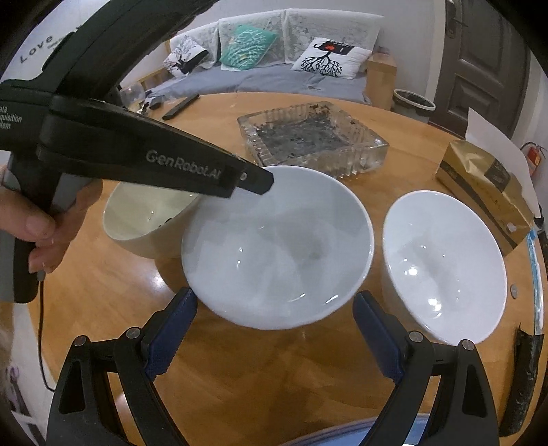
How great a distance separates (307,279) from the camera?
0.456ft

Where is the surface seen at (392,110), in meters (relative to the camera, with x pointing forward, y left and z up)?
(0.947, -0.709, 0.727)

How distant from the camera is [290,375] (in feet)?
0.417

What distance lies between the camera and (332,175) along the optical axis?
21.4 cm

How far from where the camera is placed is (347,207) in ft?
0.428

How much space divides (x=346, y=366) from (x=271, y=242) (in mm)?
113

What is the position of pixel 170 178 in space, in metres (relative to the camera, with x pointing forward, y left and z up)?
(0.064, 0.035, 0.019)

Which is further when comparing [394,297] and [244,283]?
[244,283]

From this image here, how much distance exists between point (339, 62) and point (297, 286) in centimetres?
125.2

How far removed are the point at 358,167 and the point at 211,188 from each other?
0.622 feet

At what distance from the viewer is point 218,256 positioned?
0.138 m

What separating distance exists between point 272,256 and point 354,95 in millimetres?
866

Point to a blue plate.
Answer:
[342, 436]

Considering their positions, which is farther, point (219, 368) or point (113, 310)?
point (113, 310)

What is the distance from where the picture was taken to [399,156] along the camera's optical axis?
0.843 ft

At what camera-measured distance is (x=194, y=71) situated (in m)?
1.325

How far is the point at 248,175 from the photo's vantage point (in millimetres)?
135
